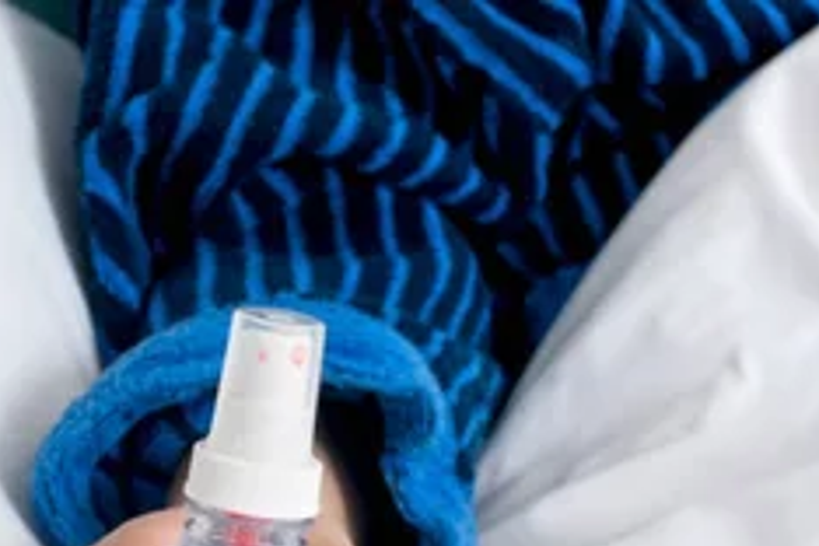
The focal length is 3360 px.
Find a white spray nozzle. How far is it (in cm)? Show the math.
Location: (264, 421)
Edges: (250, 516), (281, 313)
Span in pixels = √((281 − 250)² + (516 − 313)²) = 205 px
True span ≈ 4.2 cm
Distance = focal length × true span / span in pixels = 3360 × 4.2 / 205 = 68.8 cm
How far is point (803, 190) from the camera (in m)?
0.893
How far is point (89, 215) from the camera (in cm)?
91.6
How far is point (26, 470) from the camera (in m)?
0.866
